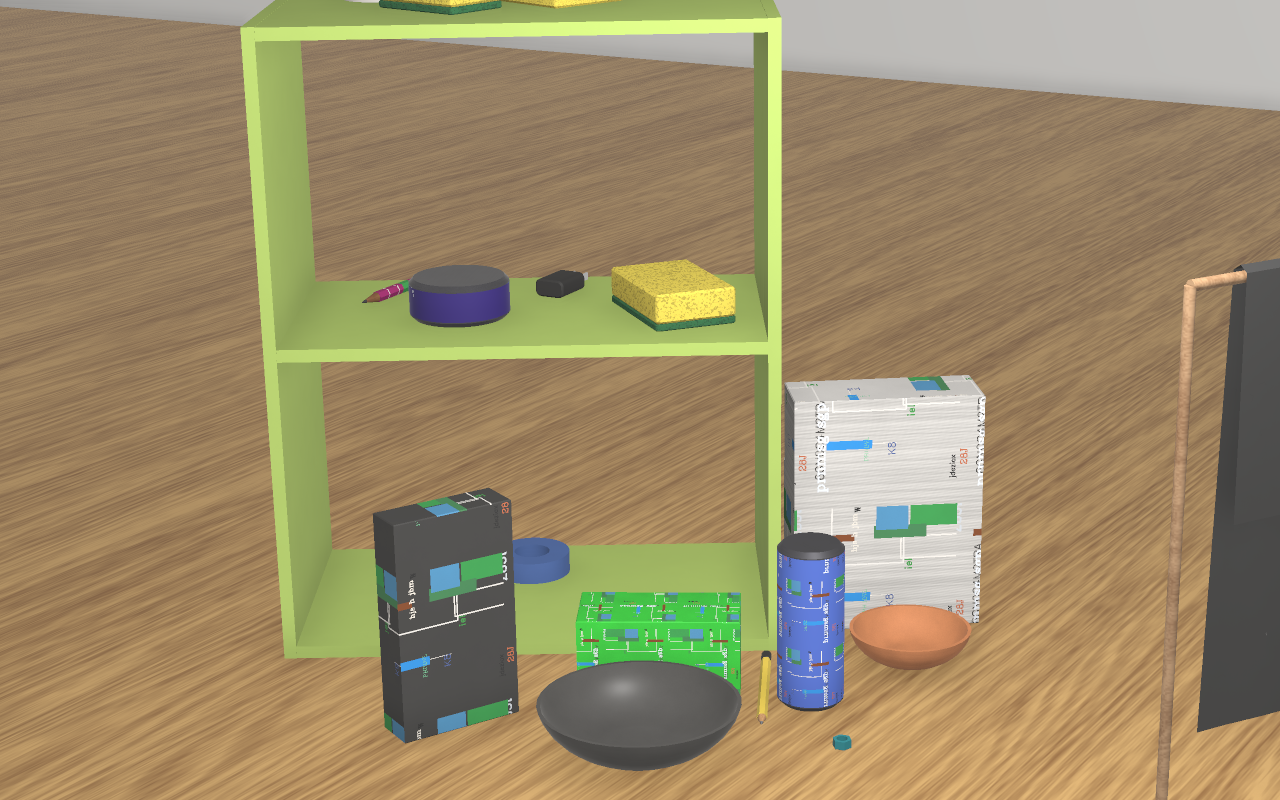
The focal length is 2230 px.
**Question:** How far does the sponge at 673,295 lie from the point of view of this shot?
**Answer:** Looks like 1.82 m.

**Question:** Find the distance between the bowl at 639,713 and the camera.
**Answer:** Approximately 1.74 m.

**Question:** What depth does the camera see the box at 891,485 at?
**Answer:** Roughly 1.88 m.

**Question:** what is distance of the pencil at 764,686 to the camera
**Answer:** 1.78 m.

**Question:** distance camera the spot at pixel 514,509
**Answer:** The camera is 2.22 m from the spot at pixel 514,509.

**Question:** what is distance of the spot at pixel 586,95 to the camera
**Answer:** Around 4.63 m.

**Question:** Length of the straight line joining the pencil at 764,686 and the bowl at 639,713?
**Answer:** The distance is about 0.11 m.

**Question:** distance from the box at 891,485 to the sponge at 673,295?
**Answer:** Approximately 0.25 m.

